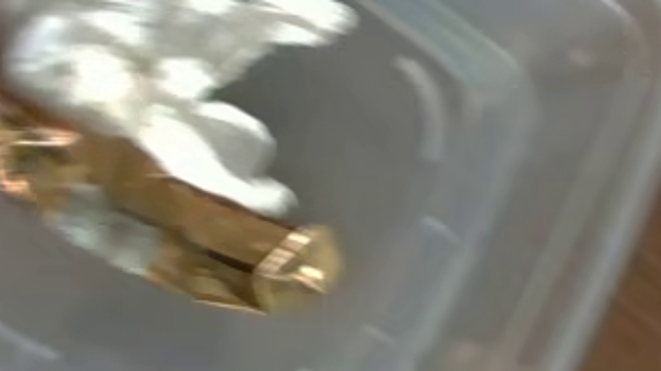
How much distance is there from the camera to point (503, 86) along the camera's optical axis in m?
0.279

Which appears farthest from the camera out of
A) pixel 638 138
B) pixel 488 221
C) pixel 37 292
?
pixel 488 221

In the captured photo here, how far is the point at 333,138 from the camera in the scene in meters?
0.264

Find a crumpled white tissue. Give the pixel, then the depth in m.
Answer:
[157, 37], 0.208 m

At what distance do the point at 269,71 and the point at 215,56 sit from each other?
4.8 cm

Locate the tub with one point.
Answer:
(561,95)

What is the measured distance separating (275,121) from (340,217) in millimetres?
43

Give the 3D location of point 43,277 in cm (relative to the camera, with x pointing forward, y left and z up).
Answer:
(23.6, 9.6, -3.1)

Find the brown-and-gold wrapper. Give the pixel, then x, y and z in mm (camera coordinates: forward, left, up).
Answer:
(121, 204), at (213, 63, -6)

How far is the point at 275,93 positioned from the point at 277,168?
0.092ft

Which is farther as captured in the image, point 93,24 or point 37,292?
point 37,292

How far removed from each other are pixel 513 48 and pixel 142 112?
141 mm

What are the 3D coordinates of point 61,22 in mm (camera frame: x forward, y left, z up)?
(199, 76, 46)

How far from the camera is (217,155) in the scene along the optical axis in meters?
0.214

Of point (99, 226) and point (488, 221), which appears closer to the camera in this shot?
point (99, 226)

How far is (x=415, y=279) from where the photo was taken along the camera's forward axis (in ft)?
0.877

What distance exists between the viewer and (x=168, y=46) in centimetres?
20.9

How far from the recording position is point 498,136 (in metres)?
0.279

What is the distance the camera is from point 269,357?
25.1 cm

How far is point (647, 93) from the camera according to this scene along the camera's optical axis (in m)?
0.186
